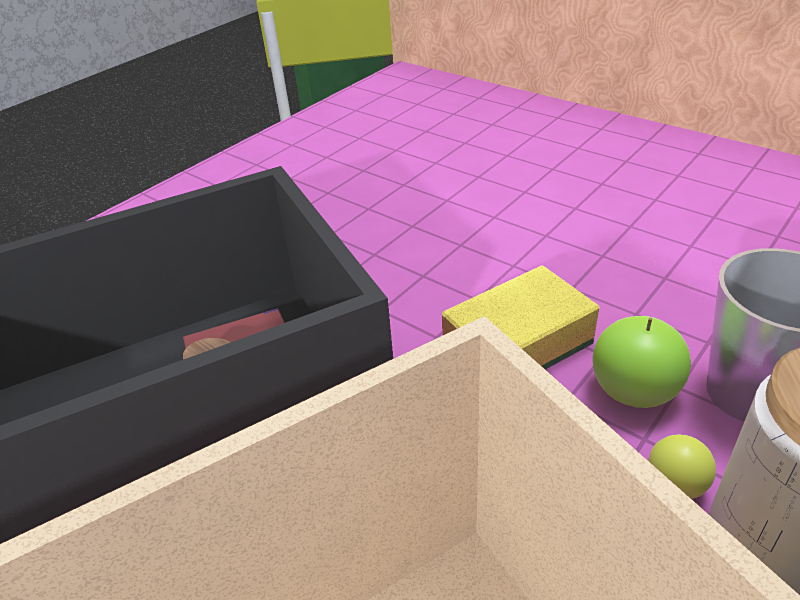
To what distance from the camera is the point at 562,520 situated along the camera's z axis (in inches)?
12.39

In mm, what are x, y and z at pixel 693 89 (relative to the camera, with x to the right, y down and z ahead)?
(342, -245, 793)

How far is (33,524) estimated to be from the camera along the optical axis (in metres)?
0.390

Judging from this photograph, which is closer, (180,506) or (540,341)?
(180,506)

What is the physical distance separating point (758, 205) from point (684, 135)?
0.161m

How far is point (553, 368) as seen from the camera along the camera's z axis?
1.738 feet

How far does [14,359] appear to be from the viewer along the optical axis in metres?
0.535

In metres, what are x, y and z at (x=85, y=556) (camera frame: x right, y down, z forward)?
(-0.119, 0.097, 0.258)

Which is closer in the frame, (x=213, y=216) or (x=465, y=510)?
(x=465, y=510)

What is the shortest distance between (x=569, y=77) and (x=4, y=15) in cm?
333.0

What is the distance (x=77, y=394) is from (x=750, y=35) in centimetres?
74.6

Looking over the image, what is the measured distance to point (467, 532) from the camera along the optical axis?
0.415 metres

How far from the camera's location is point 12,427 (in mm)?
355

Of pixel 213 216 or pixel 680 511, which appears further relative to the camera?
pixel 213 216

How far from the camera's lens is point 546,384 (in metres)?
0.289

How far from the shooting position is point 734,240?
644mm

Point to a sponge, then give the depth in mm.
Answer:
(533, 315), 519 mm

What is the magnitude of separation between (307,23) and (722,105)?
3.739ft
